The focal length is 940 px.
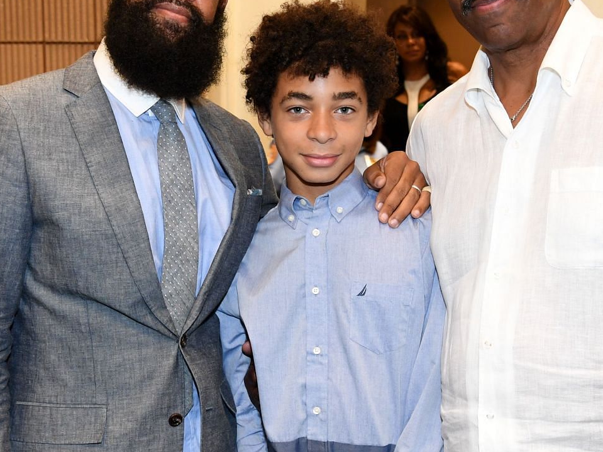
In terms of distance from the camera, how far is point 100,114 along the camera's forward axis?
64.4 inches

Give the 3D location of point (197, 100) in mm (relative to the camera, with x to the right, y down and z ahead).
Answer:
(-208, -249, 1875)

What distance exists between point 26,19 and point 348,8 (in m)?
3.65

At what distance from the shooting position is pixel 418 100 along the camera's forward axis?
16.4 ft

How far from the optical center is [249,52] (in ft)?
6.19

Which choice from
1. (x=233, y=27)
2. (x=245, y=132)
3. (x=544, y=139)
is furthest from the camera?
(x=233, y=27)

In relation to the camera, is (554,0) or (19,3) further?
(19,3)

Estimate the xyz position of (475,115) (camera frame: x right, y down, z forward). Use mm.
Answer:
(308, -194, 1657)

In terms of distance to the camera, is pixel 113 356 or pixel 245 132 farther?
pixel 245 132

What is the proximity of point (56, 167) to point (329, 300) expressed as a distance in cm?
52

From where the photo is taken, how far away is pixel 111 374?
1556 mm

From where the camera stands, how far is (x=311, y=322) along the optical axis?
5.44 ft

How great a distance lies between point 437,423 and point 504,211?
39cm

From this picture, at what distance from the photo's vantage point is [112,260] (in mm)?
1544

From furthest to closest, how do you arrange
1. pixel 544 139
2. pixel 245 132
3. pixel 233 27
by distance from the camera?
pixel 233 27 > pixel 245 132 > pixel 544 139

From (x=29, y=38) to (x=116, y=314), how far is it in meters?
3.92

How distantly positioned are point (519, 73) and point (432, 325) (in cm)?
46

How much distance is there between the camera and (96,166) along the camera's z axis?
1575 millimetres

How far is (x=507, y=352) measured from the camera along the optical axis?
1.46 metres

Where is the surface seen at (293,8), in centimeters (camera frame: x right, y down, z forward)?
(-1, -43, 188)

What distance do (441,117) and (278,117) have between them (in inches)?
12.2

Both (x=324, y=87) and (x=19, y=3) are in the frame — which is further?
(x=19, y=3)

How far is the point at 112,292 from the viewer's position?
1.55m
